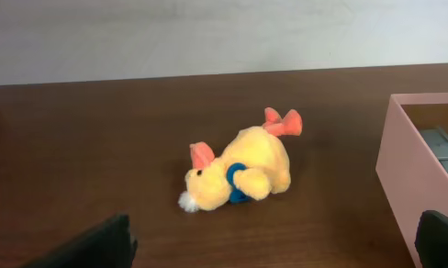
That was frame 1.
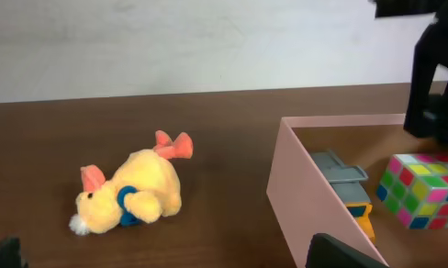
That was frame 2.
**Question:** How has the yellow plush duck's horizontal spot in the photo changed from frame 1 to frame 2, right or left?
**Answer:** Left

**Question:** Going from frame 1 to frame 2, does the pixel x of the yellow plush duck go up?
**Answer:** No

